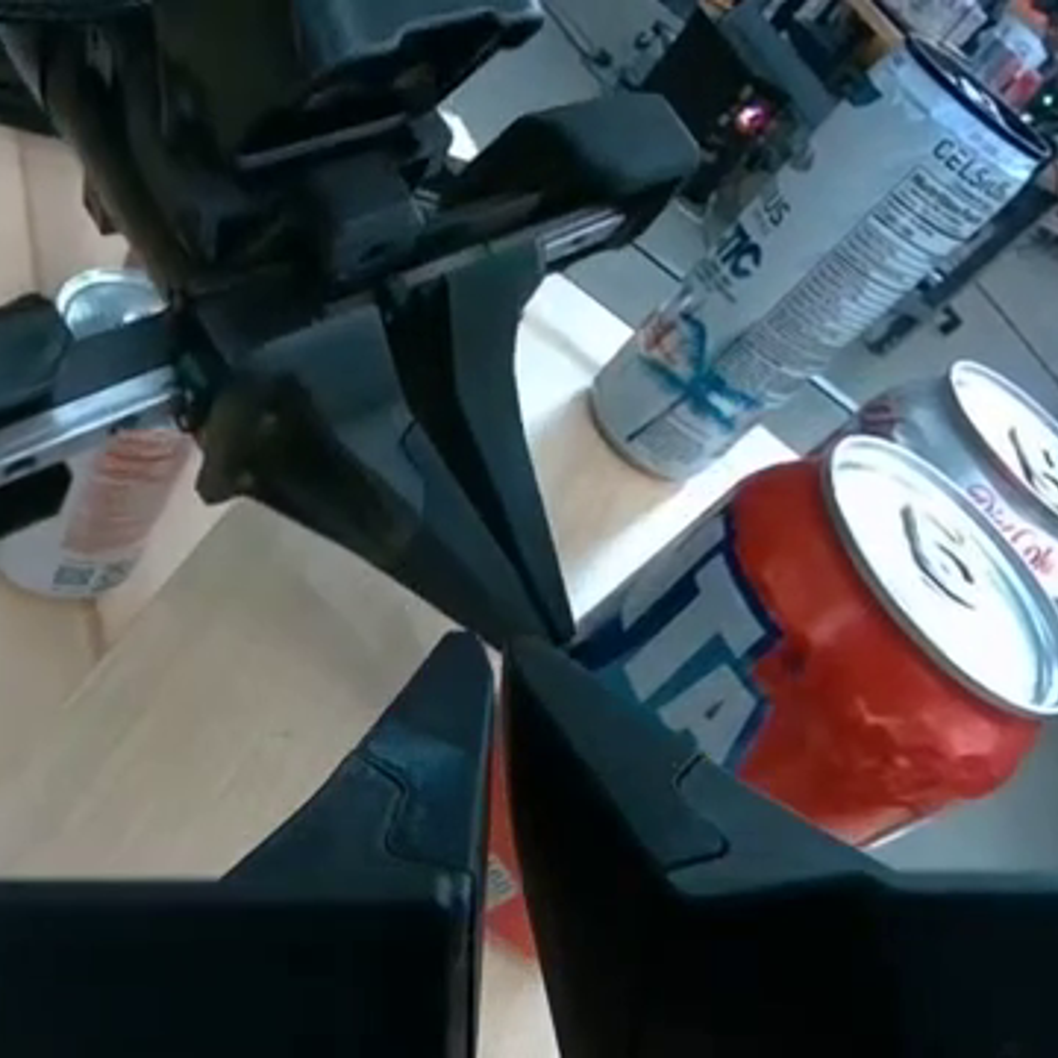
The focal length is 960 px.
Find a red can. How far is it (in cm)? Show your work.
Location: (836, 633)
Edges: (709, 517), (984, 791)
Size in pixels = √((984 - 709)² + (791 - 517)²) = 388 px
Real size ≈ 6.1 cm
Depth = focal length × real size / size in pixels = 960 × 6.1 / 388 = 15.1 cm
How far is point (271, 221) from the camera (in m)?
0.18
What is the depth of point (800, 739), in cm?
15.2
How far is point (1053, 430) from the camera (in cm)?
23.5
